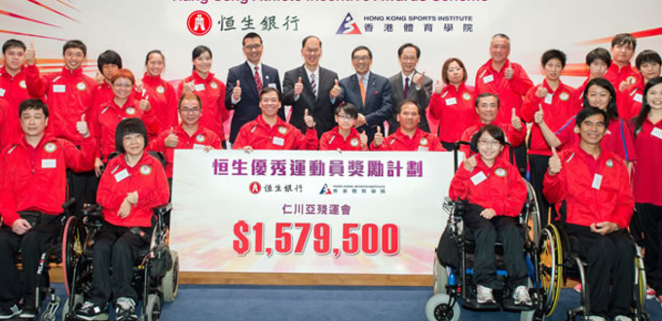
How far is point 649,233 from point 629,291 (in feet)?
2.56

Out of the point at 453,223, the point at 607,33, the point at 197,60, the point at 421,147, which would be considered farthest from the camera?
the point at 607,33

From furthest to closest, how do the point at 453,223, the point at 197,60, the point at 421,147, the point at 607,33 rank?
1. the point at 607,33
2. the point at 197,60
3. the point at 421,147
4. the point at 453,223

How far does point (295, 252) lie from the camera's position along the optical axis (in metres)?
3.85

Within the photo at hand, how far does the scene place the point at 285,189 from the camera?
3.85 metres

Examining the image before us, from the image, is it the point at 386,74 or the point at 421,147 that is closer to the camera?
the point at 421,147

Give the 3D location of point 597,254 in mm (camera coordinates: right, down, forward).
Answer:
(1363, 481, 3007)

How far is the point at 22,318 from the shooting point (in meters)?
3.11

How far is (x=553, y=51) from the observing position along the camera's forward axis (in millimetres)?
4382

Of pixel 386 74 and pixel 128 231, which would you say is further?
pixel 386 74

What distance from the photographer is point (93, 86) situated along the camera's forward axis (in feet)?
14.9

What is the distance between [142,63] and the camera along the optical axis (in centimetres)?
615

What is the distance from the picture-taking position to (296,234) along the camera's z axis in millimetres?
3853

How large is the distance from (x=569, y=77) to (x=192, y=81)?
3.82m

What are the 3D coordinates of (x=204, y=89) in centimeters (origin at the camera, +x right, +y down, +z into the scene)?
(-110, -62, 510)

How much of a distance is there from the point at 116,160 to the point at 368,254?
5.46ft

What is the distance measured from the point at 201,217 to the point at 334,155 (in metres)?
0.97

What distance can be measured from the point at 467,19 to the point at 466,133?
2229mm

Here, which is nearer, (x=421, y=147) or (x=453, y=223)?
(x=453, y=223)

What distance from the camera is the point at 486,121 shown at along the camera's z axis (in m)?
4.15

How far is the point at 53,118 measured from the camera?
14.4 feet

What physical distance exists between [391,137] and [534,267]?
5.02ft

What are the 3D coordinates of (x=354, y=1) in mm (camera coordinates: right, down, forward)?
(247, -1651, 6050)
